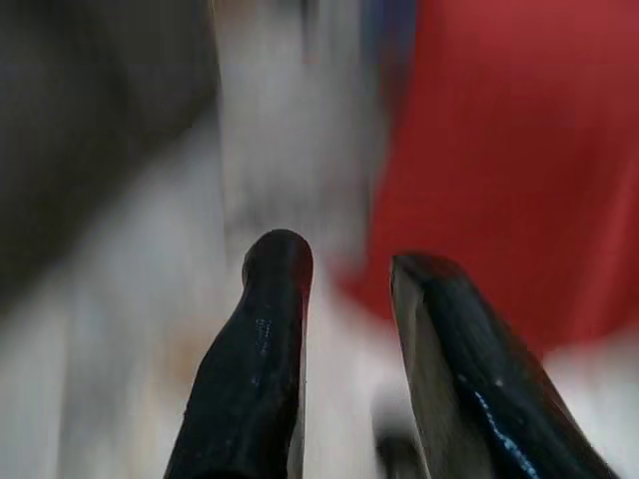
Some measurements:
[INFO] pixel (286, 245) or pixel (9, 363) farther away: pixel (9, 363)
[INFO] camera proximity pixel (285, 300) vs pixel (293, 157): pixel (285, 300)
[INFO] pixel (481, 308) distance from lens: 6.7 centimetres
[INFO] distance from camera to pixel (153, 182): 78.0 centimetres
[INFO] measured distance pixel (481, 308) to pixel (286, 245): 4.4 centimetres
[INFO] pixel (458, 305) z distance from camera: 6.7 centimetres
